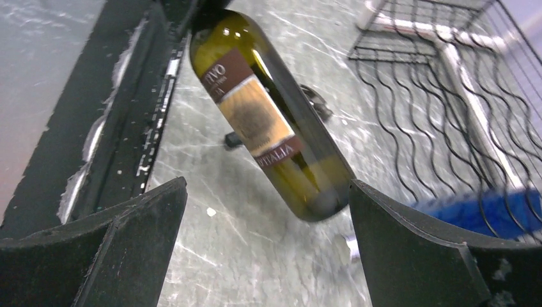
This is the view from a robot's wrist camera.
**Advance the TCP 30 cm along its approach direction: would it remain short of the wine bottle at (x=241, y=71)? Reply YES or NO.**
NO

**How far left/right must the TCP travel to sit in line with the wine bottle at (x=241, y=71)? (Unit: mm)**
left by 23 mm

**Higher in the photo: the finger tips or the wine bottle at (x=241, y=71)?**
the wine bottle at (x=241, y=71)

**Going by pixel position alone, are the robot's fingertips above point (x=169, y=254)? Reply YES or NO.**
YES

